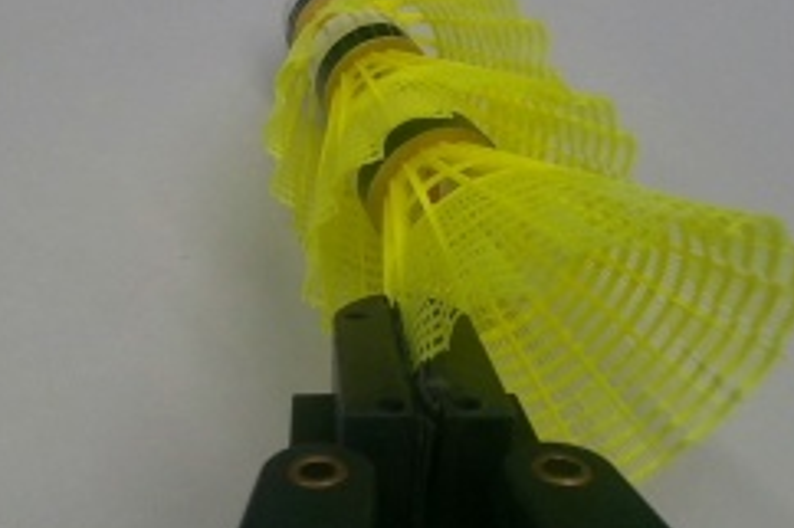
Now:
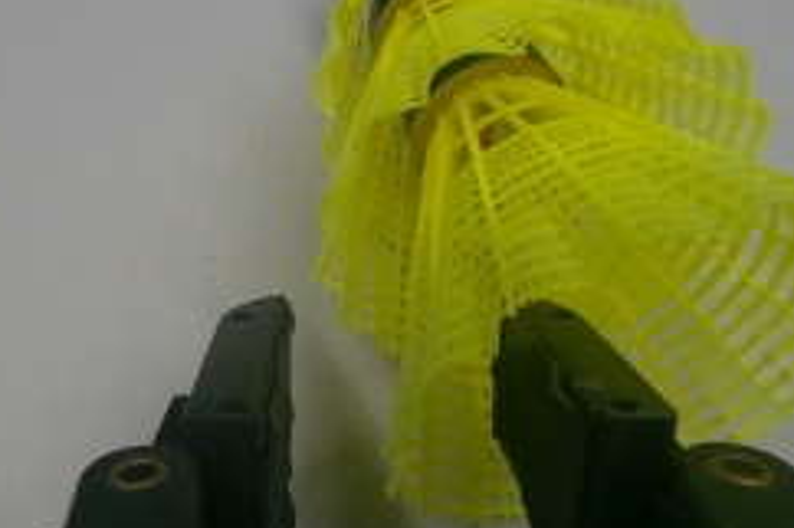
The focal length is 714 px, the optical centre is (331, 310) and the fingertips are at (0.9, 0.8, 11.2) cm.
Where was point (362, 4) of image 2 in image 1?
[309, 66]
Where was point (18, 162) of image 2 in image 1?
[18, 179]
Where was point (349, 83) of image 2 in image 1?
[296, 131]
